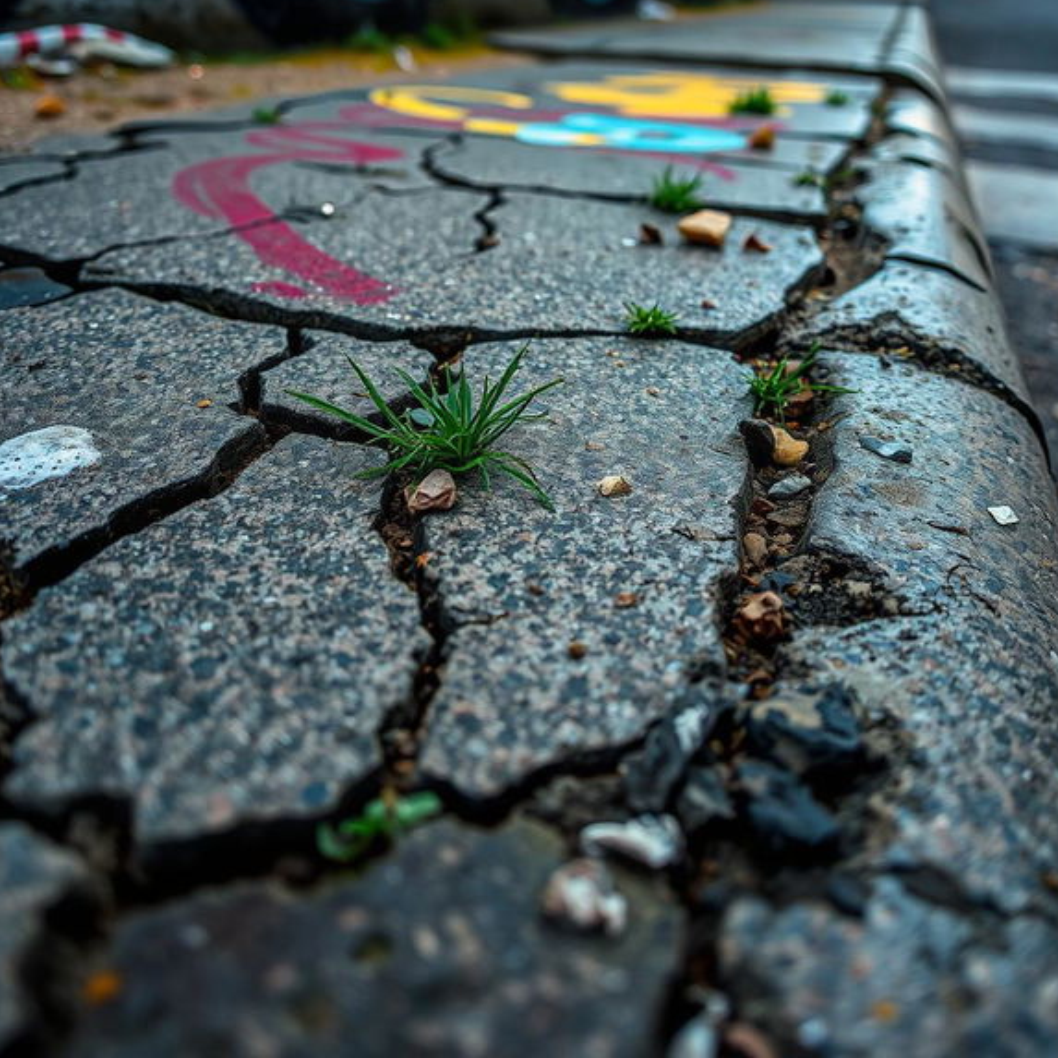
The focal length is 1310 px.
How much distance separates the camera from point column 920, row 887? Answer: 0.509 m
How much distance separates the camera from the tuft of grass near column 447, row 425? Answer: 0.687 m
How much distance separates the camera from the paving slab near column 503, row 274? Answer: 0.939 m
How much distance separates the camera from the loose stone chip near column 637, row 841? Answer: 0.518 m
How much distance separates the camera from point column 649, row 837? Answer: 0.521 m
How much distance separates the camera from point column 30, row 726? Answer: 0.547 m
